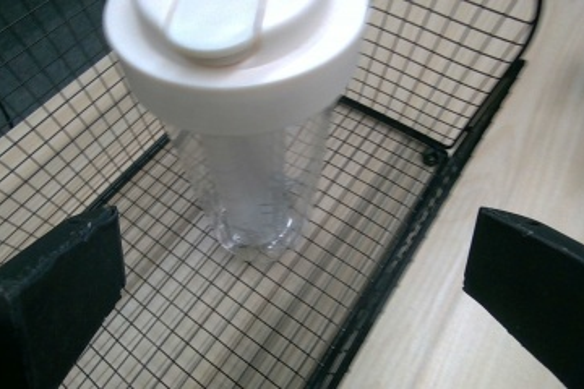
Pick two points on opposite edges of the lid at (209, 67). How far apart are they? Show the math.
Real size ≈ 6.7 cm
Edges: (124, 67), (352, 67)
Apparent size = 352 - 124 = 228 px
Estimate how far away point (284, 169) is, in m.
0.136
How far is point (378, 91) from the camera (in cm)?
32.5
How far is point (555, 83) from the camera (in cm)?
31.8
